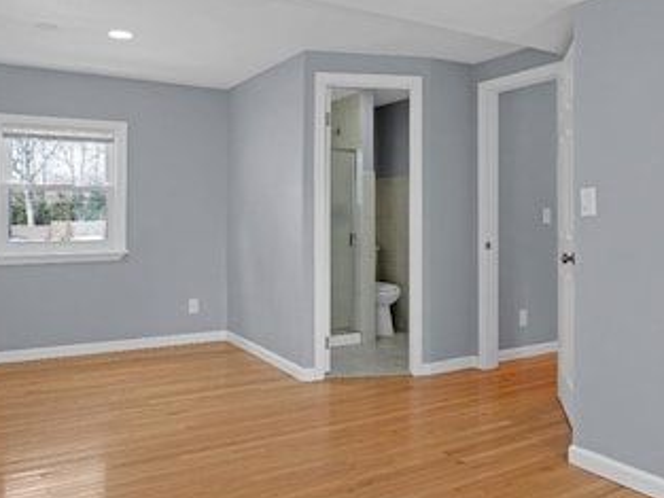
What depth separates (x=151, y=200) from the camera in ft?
19.2

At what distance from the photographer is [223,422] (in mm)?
3801

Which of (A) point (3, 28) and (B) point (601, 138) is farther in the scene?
(A) point (3, 28)

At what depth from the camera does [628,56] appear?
268 centimetres

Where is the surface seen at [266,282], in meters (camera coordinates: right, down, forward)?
(-0.50, 0.26, 5.28)

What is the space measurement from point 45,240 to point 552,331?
13.9 ft

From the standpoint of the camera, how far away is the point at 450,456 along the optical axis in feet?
10.3

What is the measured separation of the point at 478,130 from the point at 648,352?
2.43 m

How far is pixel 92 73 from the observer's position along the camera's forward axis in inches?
218

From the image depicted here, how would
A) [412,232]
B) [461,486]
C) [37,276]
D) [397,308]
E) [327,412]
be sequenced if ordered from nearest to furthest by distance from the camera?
[461,486] → [327,412] → [412,232] → [37,276] → [397,308]

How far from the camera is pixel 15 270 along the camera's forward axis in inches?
214

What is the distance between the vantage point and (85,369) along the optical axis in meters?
5.16

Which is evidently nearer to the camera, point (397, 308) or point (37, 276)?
point (37, 276)

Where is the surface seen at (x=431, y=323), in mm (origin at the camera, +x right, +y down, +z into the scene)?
(736, 533, 4642)

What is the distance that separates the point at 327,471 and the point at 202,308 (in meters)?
3.30

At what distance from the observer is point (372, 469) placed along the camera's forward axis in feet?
9.94

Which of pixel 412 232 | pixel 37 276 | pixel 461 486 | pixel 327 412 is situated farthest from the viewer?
pixel 37 276

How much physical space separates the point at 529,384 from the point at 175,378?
2498mm

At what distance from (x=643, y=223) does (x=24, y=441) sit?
127 inches

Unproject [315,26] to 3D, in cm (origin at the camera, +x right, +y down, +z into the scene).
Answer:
(-9, -135, 391)

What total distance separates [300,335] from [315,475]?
5.77ft

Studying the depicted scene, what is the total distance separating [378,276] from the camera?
6.80 meters

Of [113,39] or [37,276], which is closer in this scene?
[113,39]
